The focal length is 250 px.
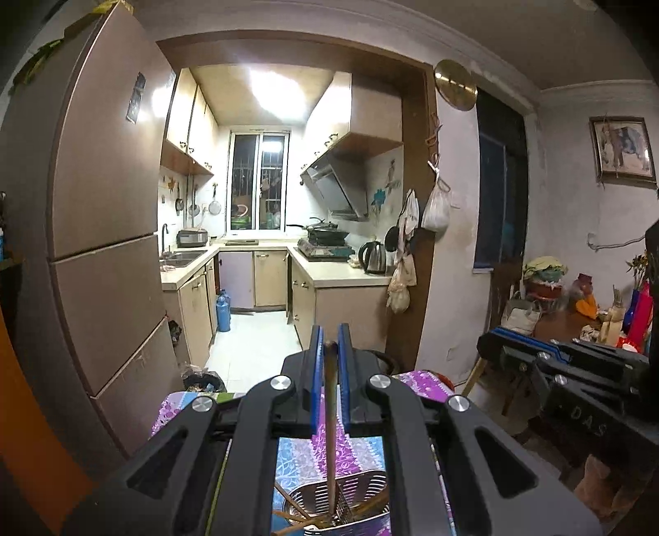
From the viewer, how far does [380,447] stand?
0.432 metres

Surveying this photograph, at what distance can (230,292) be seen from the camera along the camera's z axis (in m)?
2.762

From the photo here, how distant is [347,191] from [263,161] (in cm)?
169.4

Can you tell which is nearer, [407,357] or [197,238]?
[407,357]

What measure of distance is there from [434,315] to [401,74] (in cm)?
149.6

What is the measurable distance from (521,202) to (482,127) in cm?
75.7

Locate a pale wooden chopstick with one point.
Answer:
(330, 433)

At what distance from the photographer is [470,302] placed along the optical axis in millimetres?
1493

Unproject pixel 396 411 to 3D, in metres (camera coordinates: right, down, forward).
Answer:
(0.019, 0.039, 0.063)

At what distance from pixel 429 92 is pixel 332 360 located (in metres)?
1.549

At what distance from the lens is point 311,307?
1.588 metres

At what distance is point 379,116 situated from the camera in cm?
133.8

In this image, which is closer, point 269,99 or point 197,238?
point 269,99

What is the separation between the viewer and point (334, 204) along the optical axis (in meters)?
2.463

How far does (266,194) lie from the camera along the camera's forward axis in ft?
10.538

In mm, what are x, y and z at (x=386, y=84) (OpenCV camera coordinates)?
(365, -1230, 1288)

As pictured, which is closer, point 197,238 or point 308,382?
point 308,382

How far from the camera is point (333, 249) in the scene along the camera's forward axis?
79.88 inches
